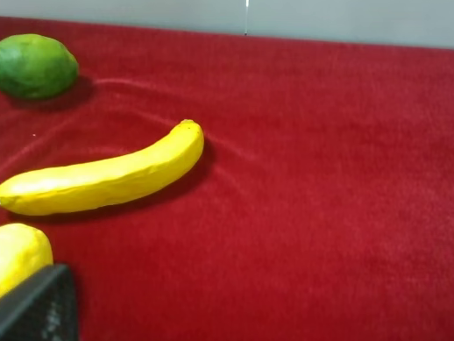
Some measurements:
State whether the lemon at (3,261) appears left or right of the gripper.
Left
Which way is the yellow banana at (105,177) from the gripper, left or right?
Left
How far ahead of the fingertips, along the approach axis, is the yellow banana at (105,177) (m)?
About 0.306 m
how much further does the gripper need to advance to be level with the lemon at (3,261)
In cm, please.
About 20.6 cm
